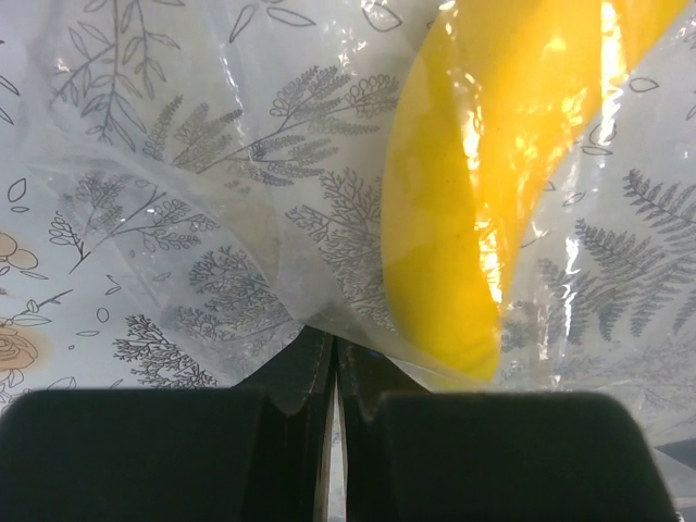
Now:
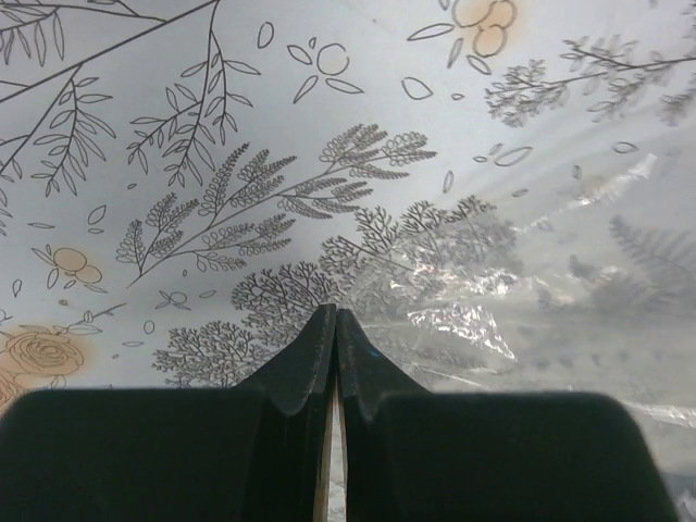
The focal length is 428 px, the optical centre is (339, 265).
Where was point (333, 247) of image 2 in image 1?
[298, 218]
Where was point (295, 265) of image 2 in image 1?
[257, 241]
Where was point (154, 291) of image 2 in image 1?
[102, 276]
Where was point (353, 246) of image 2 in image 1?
[322, 216]
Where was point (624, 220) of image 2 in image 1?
[642, 175]
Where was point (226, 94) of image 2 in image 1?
[145, 33]
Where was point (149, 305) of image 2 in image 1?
[98, 290]
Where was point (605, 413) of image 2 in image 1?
on the gripper
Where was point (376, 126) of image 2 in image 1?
[335, 69]
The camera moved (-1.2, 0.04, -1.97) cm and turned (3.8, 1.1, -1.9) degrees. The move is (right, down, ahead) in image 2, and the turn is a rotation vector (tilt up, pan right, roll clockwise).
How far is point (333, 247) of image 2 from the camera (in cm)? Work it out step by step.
Same point in image 1: (298, 218)
Lens distortion: small
Corrected for the turn = (298, 218) rotated by (-3.8, -1.1, 1.9) degrees = (291, 245)
Disparity in x = 291 - 333 = -42 px
Pixels from centre = 291 - 339 = -48 px
Depth = (focal length · move right - pixels from centre · move ahead) / disparity = (428 · (-1.2) - (-48) · (-1.97)) / (-42) = (-513.6 - 94.56) / (-42) = -608.16 / (-42) = 14.5 cm
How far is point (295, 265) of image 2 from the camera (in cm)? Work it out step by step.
Same point in image 1: (257, 241)
Lens distortion: small
Corrected for the turn = (257, 241) rotated by (-3.8, -1.1, 1.9) degrees = (249, 267)
Disparity in x = 249 - 295 = -46 px
Pixels from centre = 249 - 339 = -90 px
Depth = (focal length · move right - pixels from centre · move ahead) / disparity = (428 · (-1.2) - (-90) · (-1.97)) / (-46) = (-513.6 - 177.3) / (-46) = -690.9 / (-46) = 15.0 cm
